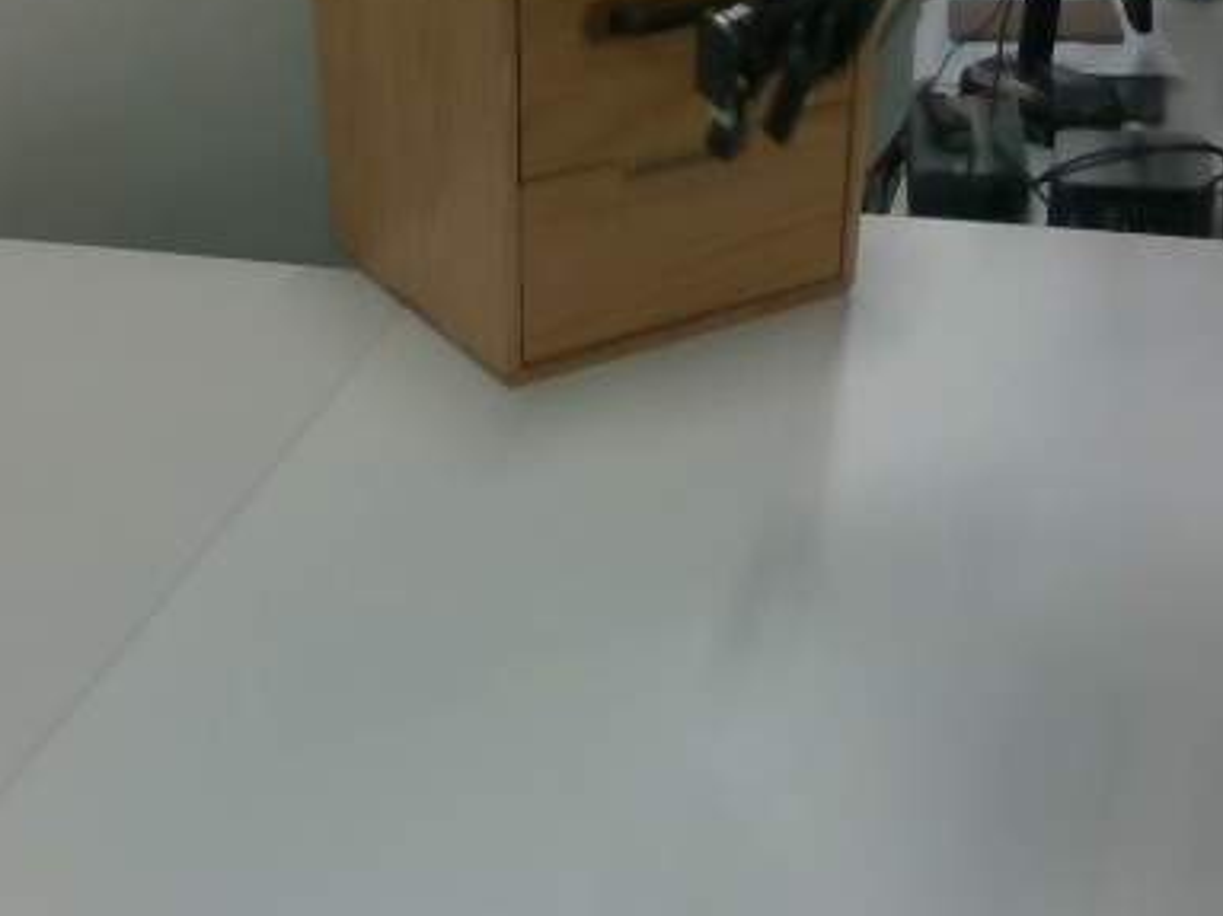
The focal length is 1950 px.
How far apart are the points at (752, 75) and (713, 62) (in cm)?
3.4
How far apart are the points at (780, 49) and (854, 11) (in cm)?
7.1
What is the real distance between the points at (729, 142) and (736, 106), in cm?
2.9
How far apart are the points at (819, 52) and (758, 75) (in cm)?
4.8
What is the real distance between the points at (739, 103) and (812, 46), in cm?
5.9
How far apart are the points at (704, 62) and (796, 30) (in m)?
0.058
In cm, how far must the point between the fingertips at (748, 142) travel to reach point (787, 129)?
2.7
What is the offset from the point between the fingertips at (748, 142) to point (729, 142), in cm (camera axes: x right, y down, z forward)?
-1.8, 0.8, -2.8
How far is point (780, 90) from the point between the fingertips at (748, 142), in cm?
3.8
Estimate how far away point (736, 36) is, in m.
1.175
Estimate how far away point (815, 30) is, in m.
1.215
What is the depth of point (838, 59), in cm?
125.4
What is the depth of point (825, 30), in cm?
121.1
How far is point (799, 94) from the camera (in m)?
1.264
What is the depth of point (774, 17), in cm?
118.6
